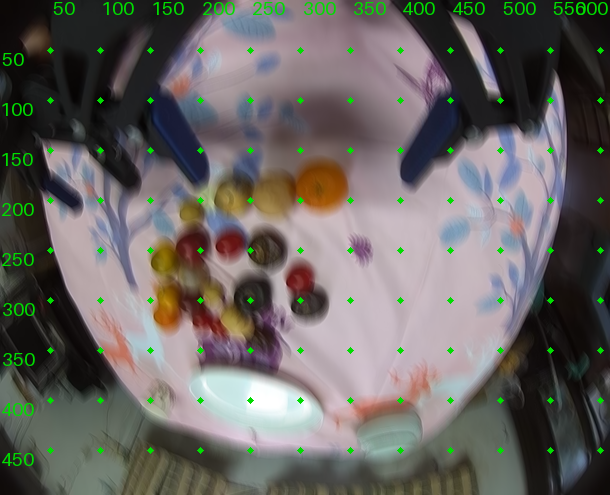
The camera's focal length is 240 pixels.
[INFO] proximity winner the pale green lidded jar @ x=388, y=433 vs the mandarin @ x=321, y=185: The mandarin
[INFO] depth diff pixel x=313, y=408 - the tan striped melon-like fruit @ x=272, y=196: 16.2 centimeters
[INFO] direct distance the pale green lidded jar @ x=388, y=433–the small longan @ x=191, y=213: 47.6 centimeters
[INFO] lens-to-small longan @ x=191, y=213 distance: 22.7 centimeters
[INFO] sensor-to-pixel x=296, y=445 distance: 47.0 centimeters
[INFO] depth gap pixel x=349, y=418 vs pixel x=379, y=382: 6.4 centimeters
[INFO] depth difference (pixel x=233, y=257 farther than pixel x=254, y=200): 4.1 centimeters
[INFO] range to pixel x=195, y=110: 19.0 centimeters
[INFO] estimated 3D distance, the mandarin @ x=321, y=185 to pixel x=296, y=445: 63.7 centimeters
